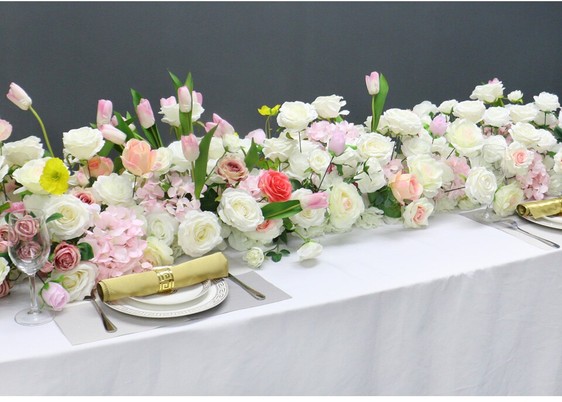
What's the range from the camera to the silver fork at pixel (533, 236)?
~210.0cm
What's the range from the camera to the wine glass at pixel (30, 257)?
~157.2cm
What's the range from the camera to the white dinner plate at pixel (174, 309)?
~167.4cm
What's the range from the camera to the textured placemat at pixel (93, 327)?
~161.8cm
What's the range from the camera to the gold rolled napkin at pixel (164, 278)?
~171.4cm
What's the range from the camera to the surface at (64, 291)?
~164.9cm
